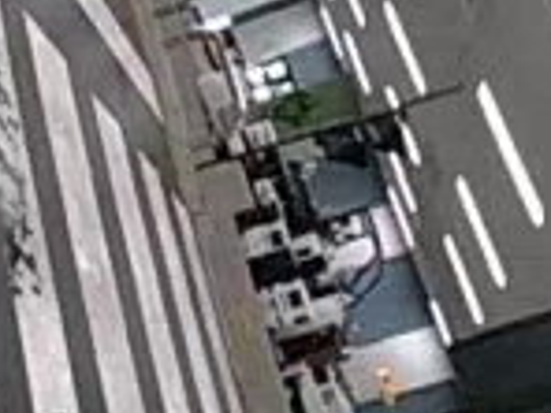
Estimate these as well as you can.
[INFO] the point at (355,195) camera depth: 10.475 m
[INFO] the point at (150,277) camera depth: 4.617 m
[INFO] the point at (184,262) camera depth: 5.930 m
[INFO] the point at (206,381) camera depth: 5.381 m
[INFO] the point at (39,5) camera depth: 4.136 m
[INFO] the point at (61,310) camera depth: 2.989 m
